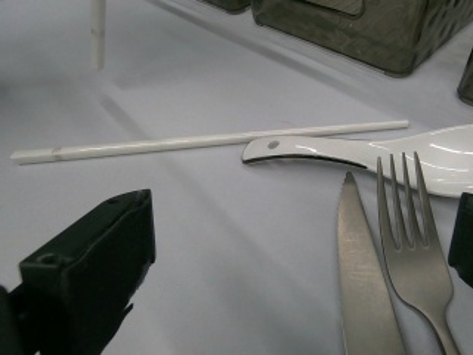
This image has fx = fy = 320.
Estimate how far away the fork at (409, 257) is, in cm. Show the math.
True size ≈ 2.4 cm
Edges: (386, 264), (441, 249)
Size in pixels = sqrt((441 - 386)^2 + (264 - 249)^2) = 57 px
Depth = focal length * true size / size in pixels = 320 * 2.4 / 57 = 13.5 cm
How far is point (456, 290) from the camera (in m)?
0.12
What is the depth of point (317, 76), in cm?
21.9
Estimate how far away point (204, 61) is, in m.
0.25
